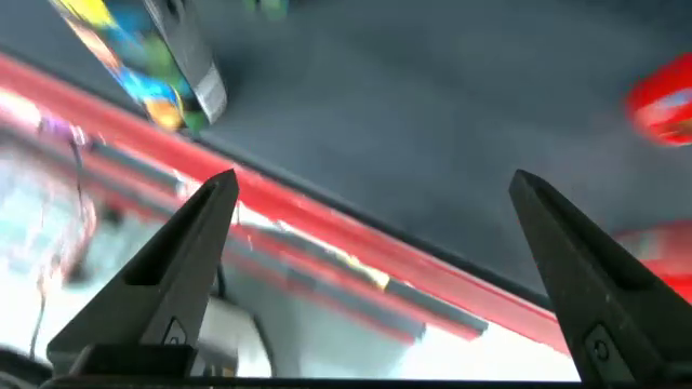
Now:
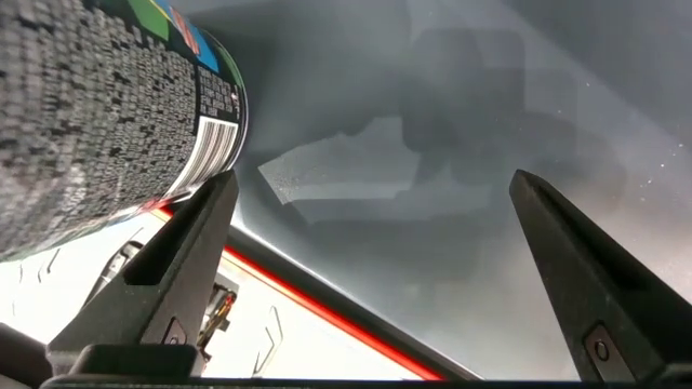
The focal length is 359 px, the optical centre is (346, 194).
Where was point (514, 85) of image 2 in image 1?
[351, 62]
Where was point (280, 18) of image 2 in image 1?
[231, 47]
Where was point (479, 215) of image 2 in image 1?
[343, 120]
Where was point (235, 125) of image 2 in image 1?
[209, 80]
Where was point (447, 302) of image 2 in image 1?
[332, 165]
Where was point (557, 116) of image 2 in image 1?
[377, 72]
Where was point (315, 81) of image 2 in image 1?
[250, 69]
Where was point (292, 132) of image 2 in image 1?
[240, 92]
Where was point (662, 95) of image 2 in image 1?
[431, 58]
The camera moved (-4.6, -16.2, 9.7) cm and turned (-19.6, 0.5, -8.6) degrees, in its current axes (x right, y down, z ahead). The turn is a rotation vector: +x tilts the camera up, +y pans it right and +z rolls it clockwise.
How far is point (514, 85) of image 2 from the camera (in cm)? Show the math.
Same point in image 1: (351, 62)
Lens distortion: small
Corrected for the turn = (351, 62) rotated by (19.6, -0.5, 8.6) degrees = (383, -102)
Disparity in y = -102 - 85 = -187 px
Pixels from centre = -102 - 194 = -296 px
Depth = (focal length * move down - pixels from centre * move ahead) / disparity = (359 * (-16.2) - (-296) * 9.7) / (-187) = (-5815.8 - (-2871.2)) / (-187) = -2944.6 / (-187) = 15.7 cm
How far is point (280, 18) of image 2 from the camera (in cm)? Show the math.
Same point in image 1: (231, 47)
Lens distortion: small
Corrected for the turn = (231, 47) rotated by (19.6, -0.5, 8.6) degrees = (238, -150)
Disparity in y = -150 - 18 = -168 px
Pixels from centre = -150 - 194 = -344 px
Depth = (focal length * move down - pixels from centre * move ahead) / disparity = (359 * (-16.2) - (-344) * 9.7) / (-168) = (-5815.8 - (-3336.8)) / (-168) = -2479 / (-168) = 14.8 cm
